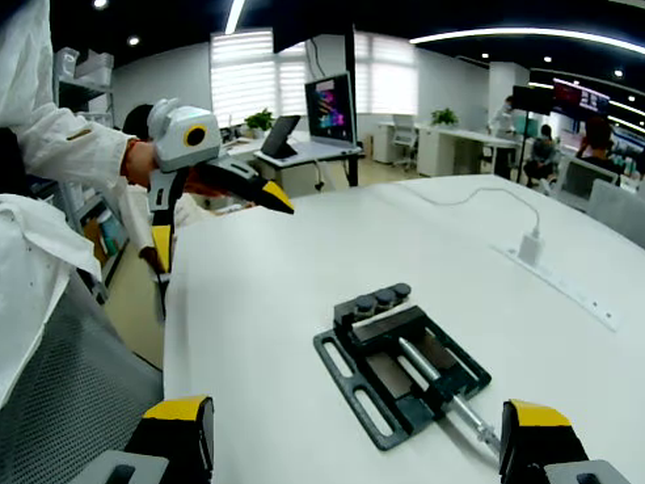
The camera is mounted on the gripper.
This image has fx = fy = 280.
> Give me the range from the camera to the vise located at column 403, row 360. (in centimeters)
Its depth is about 24.6 centimeters.
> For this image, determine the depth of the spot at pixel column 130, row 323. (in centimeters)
I'd say 137.4 centimeters.
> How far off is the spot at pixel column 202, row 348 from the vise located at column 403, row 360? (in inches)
Looks like 9.1 inches.
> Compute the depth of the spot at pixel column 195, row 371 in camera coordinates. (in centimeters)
26.4 centimeters from the camera.
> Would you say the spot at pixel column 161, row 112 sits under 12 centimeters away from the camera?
no
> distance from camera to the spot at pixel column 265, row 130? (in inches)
Roughly 119.2 inches.
